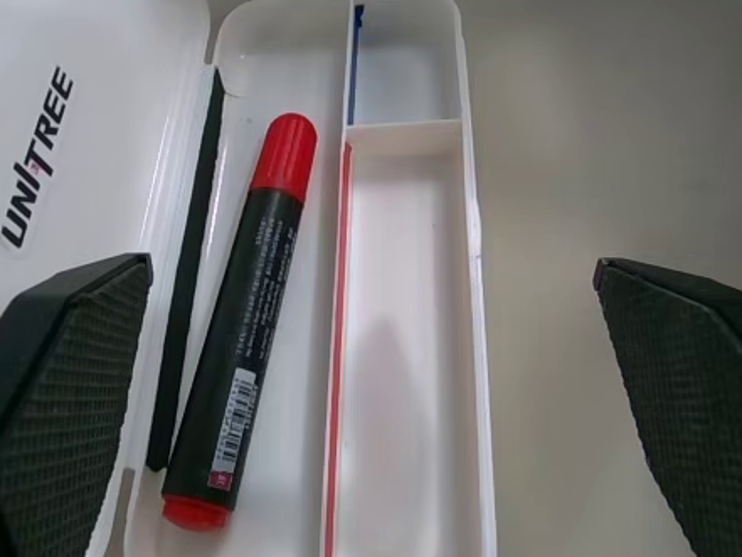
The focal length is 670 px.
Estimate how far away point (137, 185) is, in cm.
19.7
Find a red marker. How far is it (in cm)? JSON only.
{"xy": [201, 492], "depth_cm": 15.8}
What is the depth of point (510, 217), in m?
0.20
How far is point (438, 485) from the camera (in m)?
0.17
